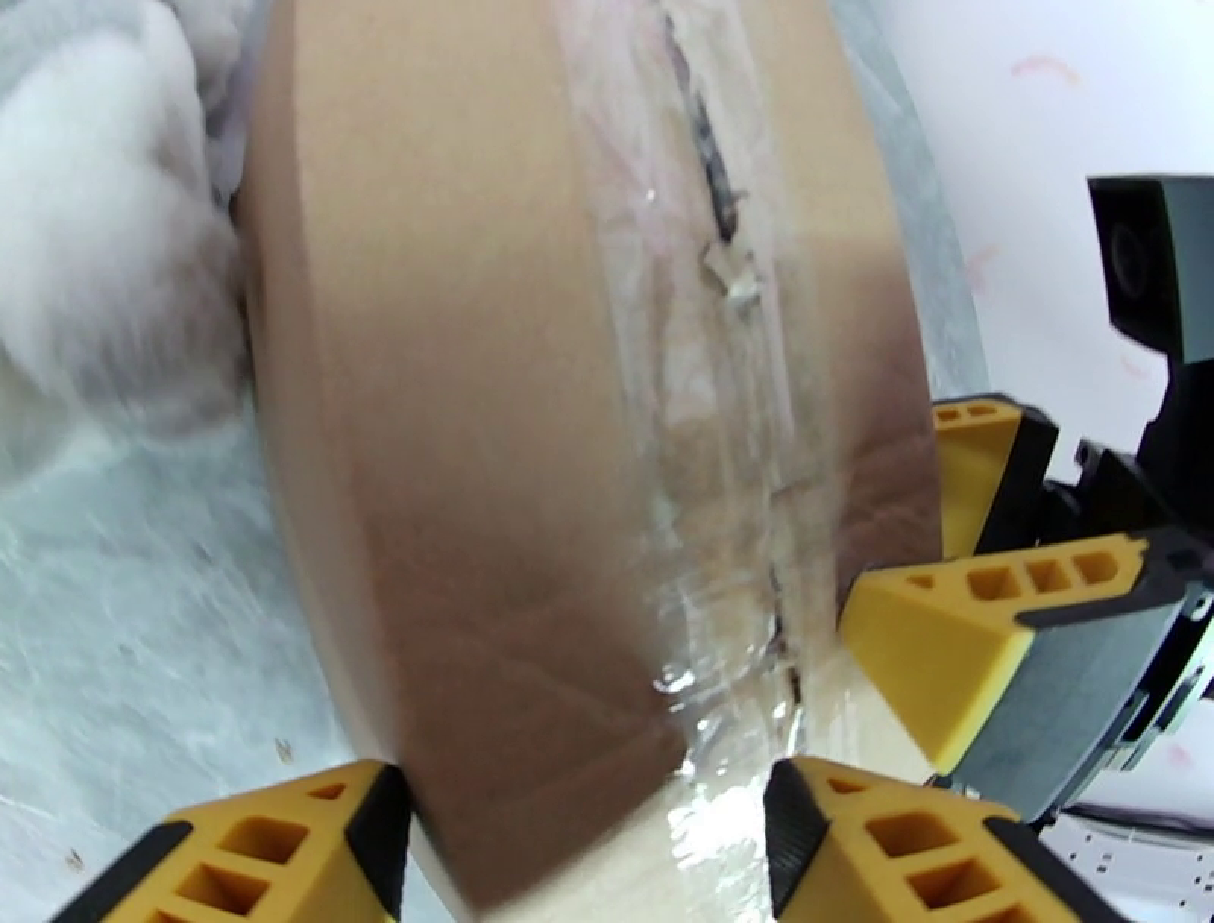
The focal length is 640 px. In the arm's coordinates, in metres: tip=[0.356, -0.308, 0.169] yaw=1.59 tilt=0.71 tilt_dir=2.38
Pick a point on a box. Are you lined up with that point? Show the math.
Box: at (503, 380)
Going straight down, the gripper lands at: (600, 784)
Error right in the picture ≈ -0.017 m
Error up in the picture ≈ 0.060 m
Picture right, in the arm's axes = (cos(yaw), sin(yaw)) = (cos(1.59), sin(1.59)) = (-0.019, 1.000)
Picture up, in the arm's axes = (-sin(yaw), cos(yaw)) = (-1.000, -0.019)
Move = error right × picture right + error up × picture up = -0.017 × (-0.019, 1.000) + 0.060 × (-1.000, -0.019) = (-0.060, -0.018) m
New position = tip + move = (0.356, -0.308) + (-0.060, -0.018) = (0.296, -0.326) m
Distance to move = √((-0.060)² + (-0.018)²) = 0.063 m
Lined up (within 0.02 m)? 0.063 ≥ 0.02, so no
